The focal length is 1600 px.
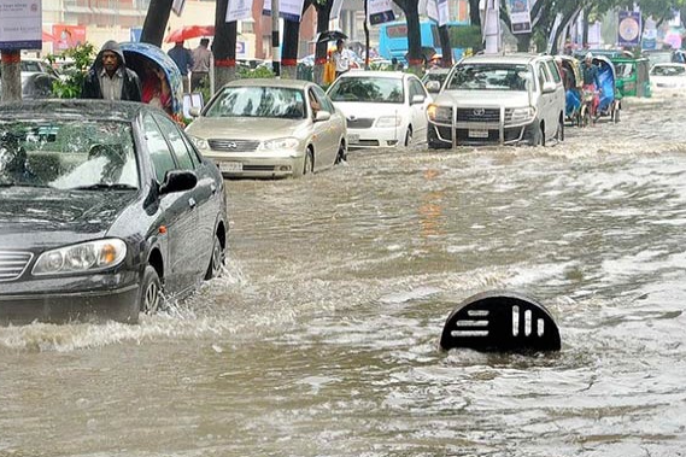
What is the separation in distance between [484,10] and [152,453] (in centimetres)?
4766

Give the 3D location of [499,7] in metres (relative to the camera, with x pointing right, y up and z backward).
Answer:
(5.99, 8.44, -60.82)

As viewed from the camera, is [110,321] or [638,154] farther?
[638,154]

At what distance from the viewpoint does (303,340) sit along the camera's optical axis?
956 cm

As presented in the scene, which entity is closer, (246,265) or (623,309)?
(623,309)

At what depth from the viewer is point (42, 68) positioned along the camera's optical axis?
106 feet

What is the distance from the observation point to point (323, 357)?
9031mm

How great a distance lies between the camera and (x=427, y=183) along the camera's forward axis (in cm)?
2065

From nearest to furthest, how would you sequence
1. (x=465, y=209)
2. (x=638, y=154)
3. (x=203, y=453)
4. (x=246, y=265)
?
(x=203, y=453), (x=246, y=265), (x=465, y=209), (x=638, y=154)

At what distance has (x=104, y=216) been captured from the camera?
902 cm

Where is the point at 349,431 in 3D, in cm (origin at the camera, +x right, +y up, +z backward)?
(3, -90, -715)

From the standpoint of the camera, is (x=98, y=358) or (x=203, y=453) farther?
(x=98, y=358)

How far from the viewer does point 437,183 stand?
815 inches

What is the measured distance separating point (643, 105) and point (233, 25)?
27.9 m

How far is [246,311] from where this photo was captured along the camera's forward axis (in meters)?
10.6

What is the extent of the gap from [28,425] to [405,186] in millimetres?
13237

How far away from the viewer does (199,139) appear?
20226 millimetres

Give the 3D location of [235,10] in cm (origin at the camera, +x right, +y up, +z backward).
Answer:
(-171, 348, -2550)

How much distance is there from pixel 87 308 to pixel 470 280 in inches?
161

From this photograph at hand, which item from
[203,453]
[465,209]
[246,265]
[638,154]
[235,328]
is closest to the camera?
[203,453]

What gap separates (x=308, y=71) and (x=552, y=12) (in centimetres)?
2182

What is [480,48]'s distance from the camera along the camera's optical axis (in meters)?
50.8

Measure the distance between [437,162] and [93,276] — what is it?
49.4 feet
